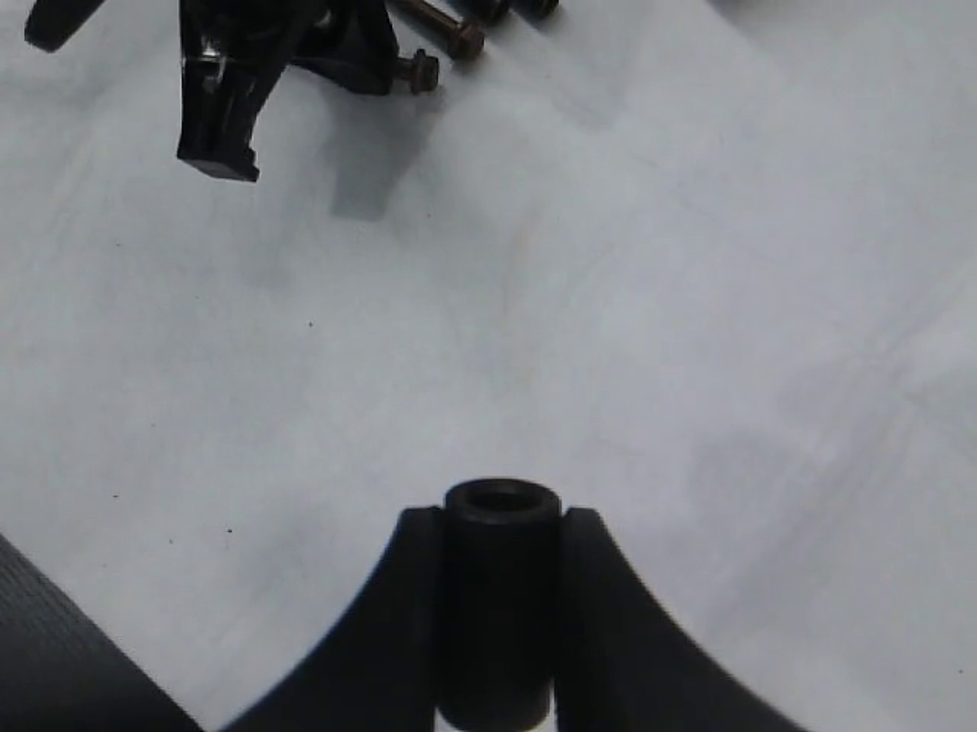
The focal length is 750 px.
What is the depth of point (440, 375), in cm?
32.6
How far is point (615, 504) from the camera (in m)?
0.319
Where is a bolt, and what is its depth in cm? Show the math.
Location: (422, 69)
Endpoints: (416, 54), (416, 93)
Size in pixels = 93 - 54 = 39 px
Physical size ≈ 1.7 cm
Depth = focal length × physical size / size in pixels = 750 × 1.7 / 39 = 32.7 cm
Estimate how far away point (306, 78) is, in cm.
34.7
